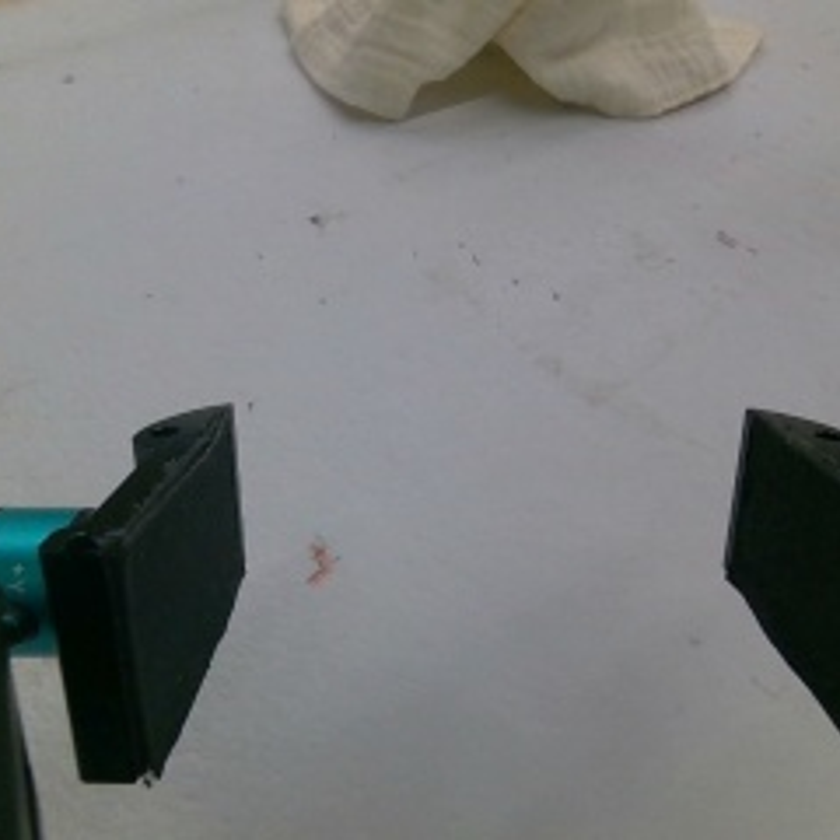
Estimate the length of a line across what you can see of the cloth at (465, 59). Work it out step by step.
Real span ≈ 22.1 cm
Opposite edges: (295, 59), (750, 59)
Apparent span = 750 − 295 = 455 px
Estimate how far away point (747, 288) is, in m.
0.257
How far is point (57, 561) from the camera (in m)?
0.069
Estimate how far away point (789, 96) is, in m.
0.354
